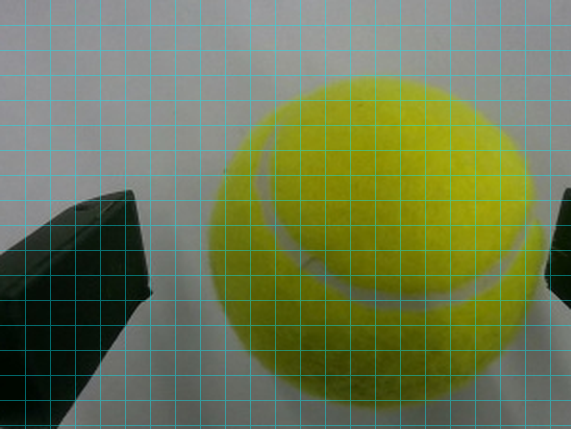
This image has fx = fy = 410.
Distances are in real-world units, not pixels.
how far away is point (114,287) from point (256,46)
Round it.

about 9 centimeters

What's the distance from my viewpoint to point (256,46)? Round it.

about 13 centimeters

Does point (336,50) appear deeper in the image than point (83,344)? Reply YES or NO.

YES

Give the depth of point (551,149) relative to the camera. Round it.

about 12 centimeters

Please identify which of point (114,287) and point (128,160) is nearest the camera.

point (114,287)

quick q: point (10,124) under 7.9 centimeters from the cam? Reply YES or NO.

NO

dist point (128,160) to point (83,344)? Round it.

about 7 centimeters

